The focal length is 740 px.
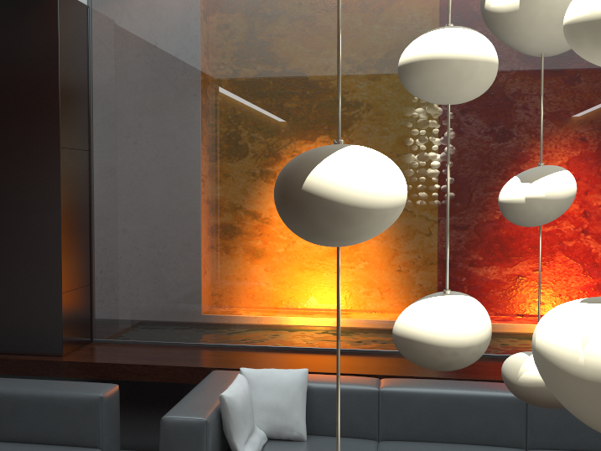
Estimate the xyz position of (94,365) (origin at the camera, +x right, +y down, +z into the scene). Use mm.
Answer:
(-1328, 899, 4757)

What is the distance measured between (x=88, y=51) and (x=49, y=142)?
82cm

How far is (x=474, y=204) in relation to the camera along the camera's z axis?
16.1ft

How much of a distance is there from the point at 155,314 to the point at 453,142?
2391 mm

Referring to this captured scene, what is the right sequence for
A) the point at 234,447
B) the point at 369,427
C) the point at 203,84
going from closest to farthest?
the point at 234,447
the point at 369,427
the point at 203,84

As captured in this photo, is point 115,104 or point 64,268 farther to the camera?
point 115,104

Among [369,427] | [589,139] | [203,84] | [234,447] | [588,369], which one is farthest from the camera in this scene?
[203,84]

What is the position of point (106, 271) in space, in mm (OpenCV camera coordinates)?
(-1402, 329, 5321)

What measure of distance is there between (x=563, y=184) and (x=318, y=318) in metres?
4.43

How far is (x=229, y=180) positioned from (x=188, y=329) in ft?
3.58

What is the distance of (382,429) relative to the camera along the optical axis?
398 centimetres

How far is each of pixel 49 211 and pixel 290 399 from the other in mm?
2105

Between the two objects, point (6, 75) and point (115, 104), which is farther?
point (115, 104)

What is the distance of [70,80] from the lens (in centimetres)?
497

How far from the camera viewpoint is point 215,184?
517 centimetres

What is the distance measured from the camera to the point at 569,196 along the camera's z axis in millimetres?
740

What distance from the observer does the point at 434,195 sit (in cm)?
495

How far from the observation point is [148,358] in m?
4.88

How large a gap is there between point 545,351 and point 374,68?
467cm

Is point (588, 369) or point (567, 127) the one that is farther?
point (567, 127)

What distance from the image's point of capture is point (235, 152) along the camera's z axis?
5136 millimetres

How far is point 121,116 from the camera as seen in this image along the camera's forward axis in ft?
17.2

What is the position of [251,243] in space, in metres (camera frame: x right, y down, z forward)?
(-0.34, 0.12, 5.15)
